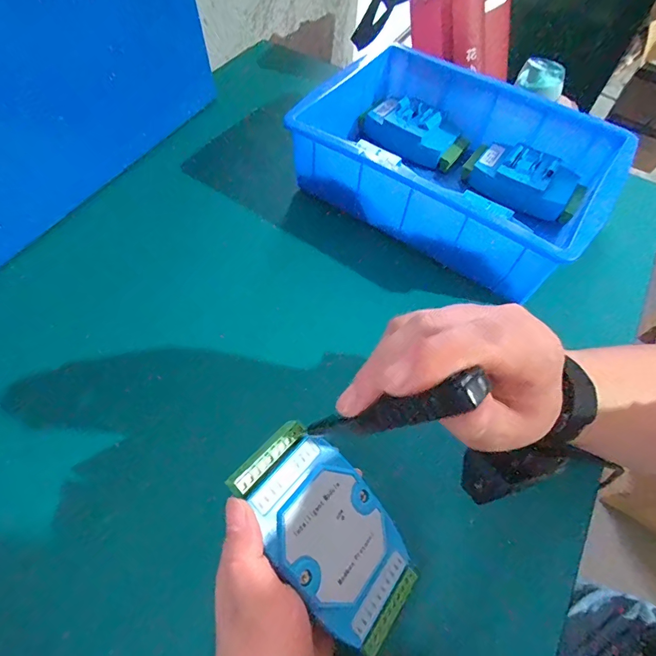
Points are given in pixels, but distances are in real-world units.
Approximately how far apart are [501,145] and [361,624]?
47.3 cm

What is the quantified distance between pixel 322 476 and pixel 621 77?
2626mm

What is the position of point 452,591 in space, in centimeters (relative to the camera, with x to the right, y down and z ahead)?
(7.8, 16.6, 25.4)

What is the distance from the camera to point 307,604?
0.677 ft

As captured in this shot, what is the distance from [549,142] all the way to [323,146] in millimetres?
253

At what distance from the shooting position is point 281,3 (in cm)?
67.5

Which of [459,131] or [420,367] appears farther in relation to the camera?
[459,131]

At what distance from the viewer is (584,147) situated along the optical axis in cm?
42.2

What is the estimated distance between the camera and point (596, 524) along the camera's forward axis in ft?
3.341

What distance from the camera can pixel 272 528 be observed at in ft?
0.683

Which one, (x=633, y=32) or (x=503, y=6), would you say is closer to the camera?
(x=503, y=6)

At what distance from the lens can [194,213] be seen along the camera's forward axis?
44.5 centimetres

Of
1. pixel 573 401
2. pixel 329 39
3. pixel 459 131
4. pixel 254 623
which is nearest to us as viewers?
pixel 254 623

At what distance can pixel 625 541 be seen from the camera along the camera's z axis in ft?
3.247

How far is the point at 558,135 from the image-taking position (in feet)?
1.404

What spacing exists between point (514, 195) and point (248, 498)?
0.404 metres

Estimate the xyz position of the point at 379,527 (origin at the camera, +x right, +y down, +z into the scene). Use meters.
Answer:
(0.031, 0.120, 0.242)

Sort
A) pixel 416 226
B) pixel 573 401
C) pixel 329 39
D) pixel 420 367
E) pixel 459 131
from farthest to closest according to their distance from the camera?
pixel 329 39 → pixel 459 131 → pixel 416 226 → pixel 573 401 → pixel 420 367

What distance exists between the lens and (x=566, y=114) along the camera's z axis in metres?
0.413

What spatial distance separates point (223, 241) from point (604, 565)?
3.852 feet

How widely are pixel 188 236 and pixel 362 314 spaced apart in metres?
0.213

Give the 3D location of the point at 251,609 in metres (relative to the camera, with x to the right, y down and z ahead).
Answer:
(-0.036, 0.131, 0.187)

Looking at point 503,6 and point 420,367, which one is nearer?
point 420,367
